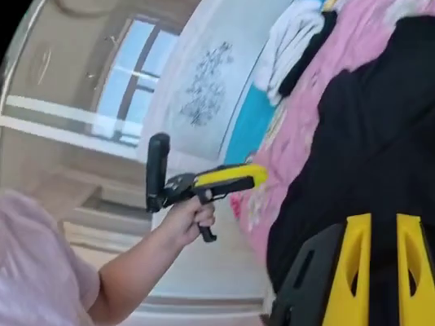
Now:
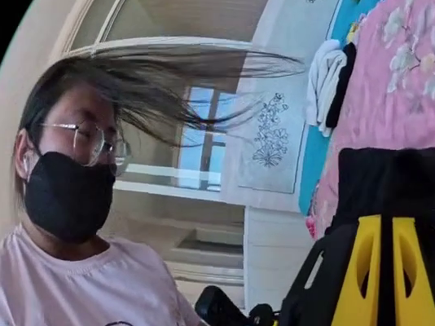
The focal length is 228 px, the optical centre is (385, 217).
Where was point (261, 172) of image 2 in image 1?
[185, 130]
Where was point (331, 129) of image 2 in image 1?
[282, 98]
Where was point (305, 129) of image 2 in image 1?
[246, 88]
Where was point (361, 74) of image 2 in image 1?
[340, 48]
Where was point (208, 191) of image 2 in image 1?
[122, 144]
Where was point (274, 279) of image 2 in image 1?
[184, 253]
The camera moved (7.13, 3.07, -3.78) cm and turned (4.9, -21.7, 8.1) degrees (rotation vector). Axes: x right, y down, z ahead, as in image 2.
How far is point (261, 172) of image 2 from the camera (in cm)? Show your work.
Match in image 1: (185, 130)
Lens distortion: too large to triangulate
Estimated depth ≈ 103.9 cm
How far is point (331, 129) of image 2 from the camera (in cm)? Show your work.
Match in image 1: (282, 98)
Lens distortion: too large to triangulate
Estimated depth ≈ 70.1 cm
